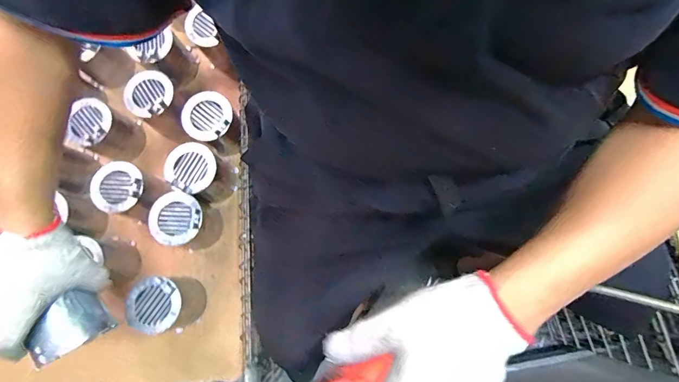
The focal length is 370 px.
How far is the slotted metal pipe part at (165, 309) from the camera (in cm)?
63.1
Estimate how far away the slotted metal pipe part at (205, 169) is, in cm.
67.8
